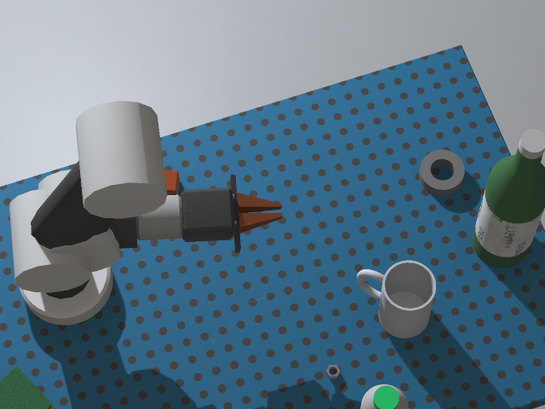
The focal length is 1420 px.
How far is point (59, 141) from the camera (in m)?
2.85
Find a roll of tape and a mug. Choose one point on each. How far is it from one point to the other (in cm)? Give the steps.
Roll of tape: pixel (441, 160), depth ≈ 191.9 cm
Mug: pixel (404, 292), depth ≈ 185.4 cm
Gap across the image ≈ 18.3 cm
Depth gap = 191.9 − 185.4 = 6.5 cm
Total distance = √(gap across the image² + depth gap²) = √(18.3² + 6.5²) = 19.4 cm
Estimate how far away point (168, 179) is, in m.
1.90
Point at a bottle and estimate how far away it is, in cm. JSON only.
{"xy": [512, 204], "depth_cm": 169.5}
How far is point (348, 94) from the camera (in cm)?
197.9
